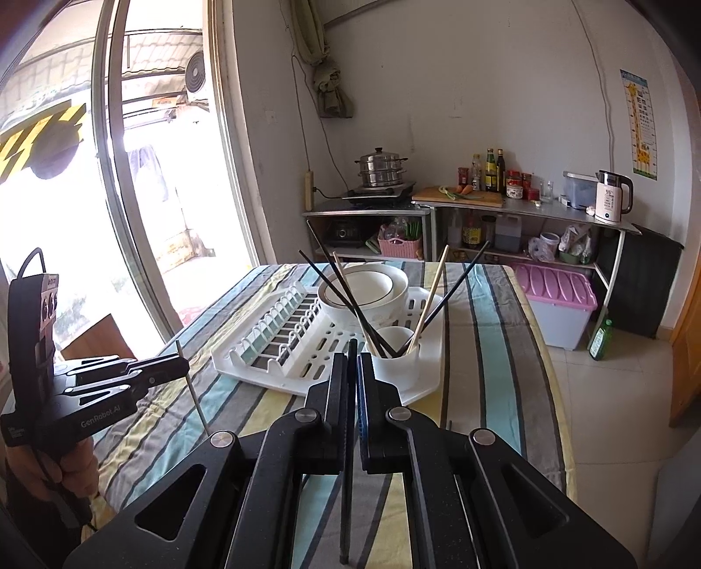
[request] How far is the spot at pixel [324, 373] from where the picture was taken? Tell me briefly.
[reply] 38.3 cm, roughly.
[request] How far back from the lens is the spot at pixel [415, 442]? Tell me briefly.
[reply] That's 6.4 cm.
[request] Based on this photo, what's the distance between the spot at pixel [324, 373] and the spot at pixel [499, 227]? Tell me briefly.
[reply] roughly 137.6 cm
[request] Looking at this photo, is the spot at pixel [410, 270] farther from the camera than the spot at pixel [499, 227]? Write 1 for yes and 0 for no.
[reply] 0
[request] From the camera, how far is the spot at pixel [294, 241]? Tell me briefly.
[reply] It's roughly 149.9 cm from the lens.
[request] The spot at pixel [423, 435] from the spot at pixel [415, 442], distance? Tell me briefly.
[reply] Best guess: 0.4 cm.
